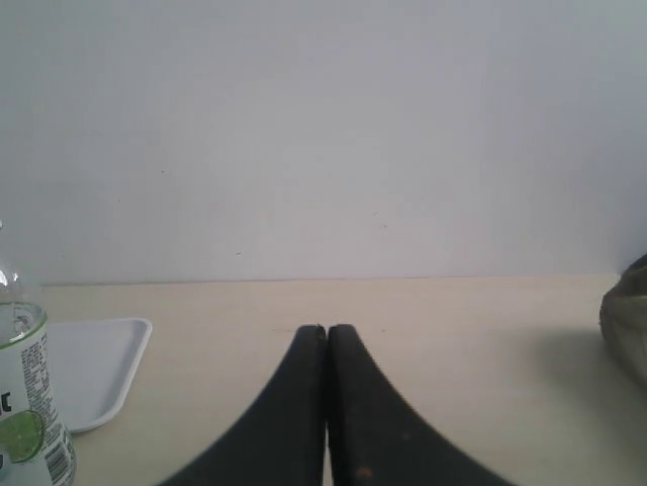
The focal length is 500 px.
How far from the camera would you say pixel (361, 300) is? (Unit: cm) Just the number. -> 63.9
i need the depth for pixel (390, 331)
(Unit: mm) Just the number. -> 570
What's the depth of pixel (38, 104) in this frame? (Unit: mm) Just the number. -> 604
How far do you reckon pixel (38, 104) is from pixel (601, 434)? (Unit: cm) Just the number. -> 68.1
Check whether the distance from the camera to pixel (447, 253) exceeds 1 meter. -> No
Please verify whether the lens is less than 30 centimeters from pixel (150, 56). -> No
